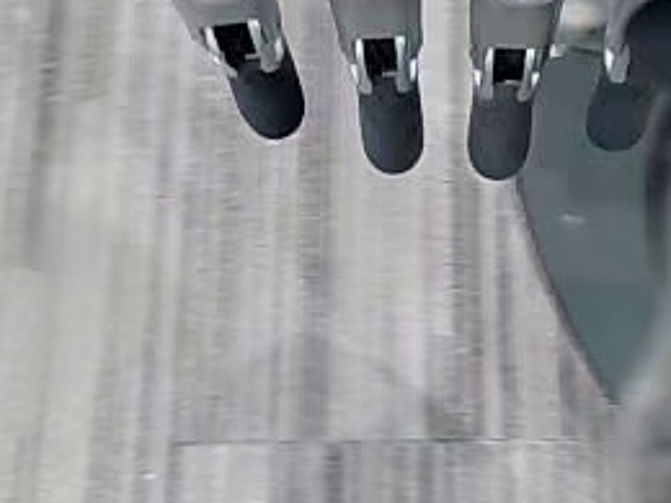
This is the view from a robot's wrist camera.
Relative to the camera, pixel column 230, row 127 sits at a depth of 64.3 cm.
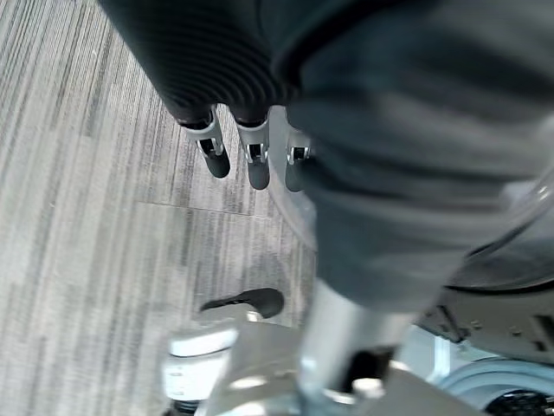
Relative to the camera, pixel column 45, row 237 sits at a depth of 51.6 cm.
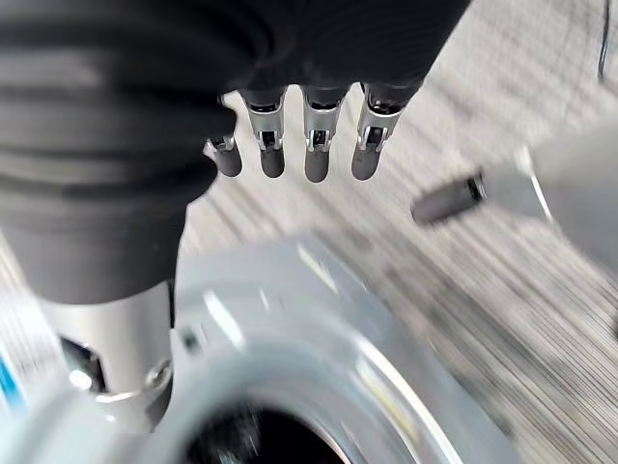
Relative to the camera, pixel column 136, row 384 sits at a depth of 8.1 cm.
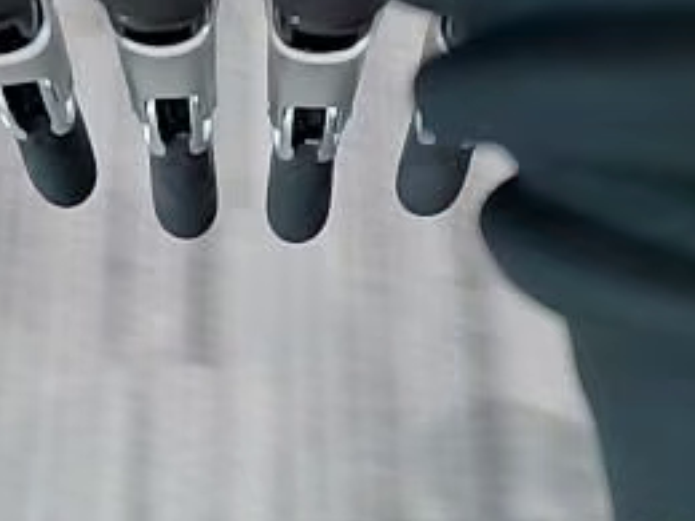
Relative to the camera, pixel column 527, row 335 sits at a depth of 60.5 cm.
